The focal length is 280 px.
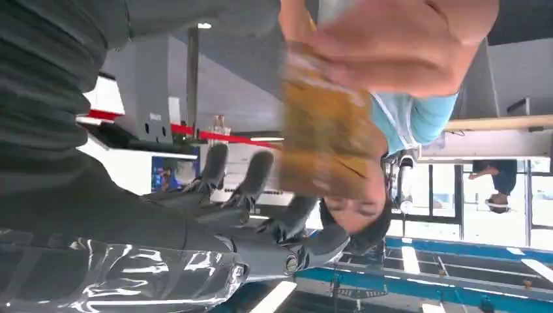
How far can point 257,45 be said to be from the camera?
2.471m

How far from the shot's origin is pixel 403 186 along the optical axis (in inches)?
73.36

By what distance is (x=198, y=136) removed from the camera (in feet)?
6.527
